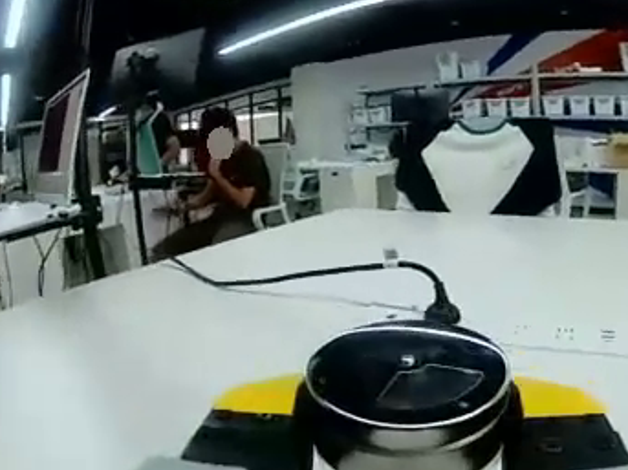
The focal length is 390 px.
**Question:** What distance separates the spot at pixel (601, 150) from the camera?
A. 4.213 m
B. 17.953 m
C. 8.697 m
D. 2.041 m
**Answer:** D

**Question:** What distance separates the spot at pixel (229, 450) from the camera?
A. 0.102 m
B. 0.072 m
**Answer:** B

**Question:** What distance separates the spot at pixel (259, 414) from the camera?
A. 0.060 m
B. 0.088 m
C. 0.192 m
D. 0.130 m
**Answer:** B

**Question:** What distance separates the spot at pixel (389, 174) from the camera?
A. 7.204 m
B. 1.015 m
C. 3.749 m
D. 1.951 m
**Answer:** C

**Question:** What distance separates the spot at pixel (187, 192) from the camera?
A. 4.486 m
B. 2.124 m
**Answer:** B

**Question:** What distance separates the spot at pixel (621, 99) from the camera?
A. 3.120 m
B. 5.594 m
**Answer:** A

